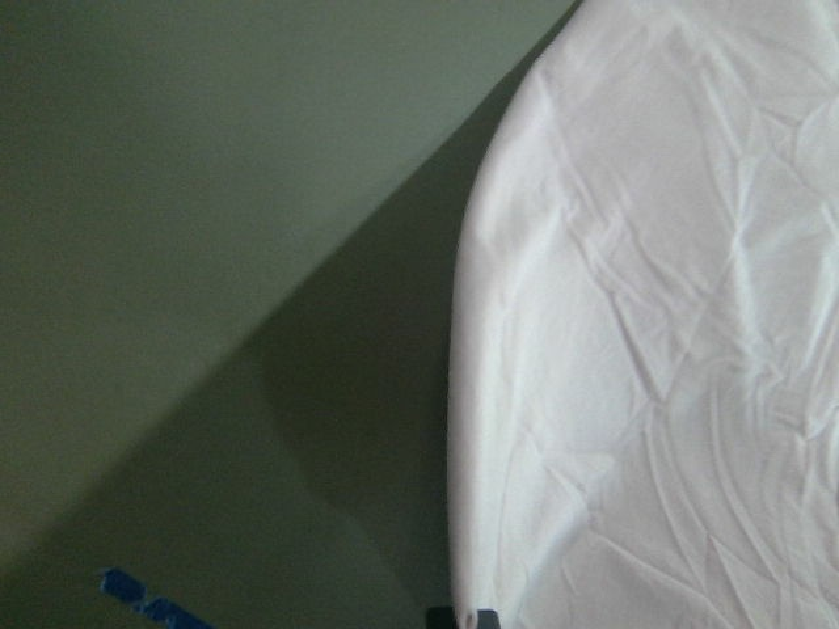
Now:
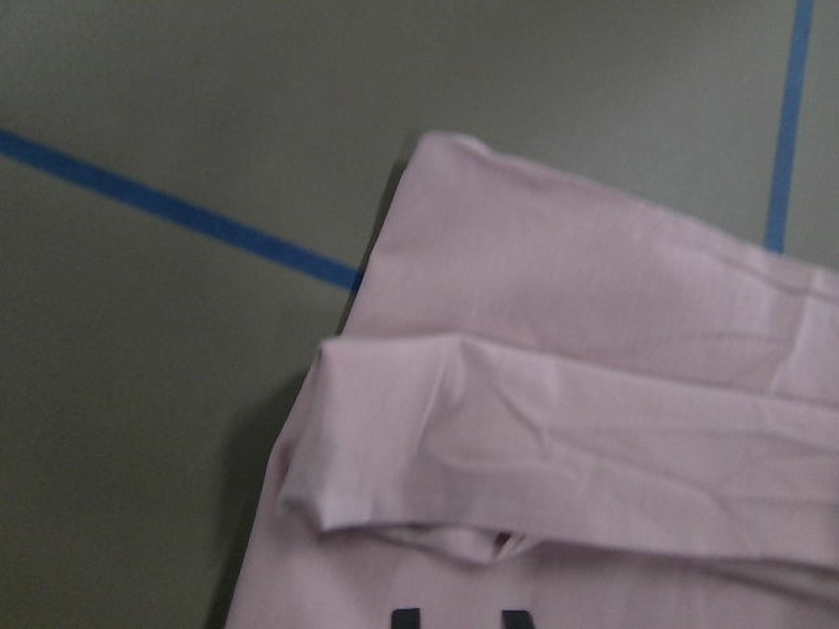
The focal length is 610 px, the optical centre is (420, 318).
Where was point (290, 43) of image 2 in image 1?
out of view
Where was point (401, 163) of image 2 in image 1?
out of view
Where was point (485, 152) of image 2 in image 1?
out of view
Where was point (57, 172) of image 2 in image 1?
out of view
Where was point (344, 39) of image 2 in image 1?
out of view
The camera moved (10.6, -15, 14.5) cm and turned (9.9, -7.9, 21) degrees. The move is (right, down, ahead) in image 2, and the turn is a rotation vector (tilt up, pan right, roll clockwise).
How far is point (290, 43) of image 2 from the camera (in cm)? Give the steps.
Match in image 1: out of view, so can't triangulate
Depth by eye ≈ 26.2 cm
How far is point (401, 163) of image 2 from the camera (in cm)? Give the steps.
Match in image 1: out of view, so can't triangulate
Depth by eye ≈ 25.5 cm
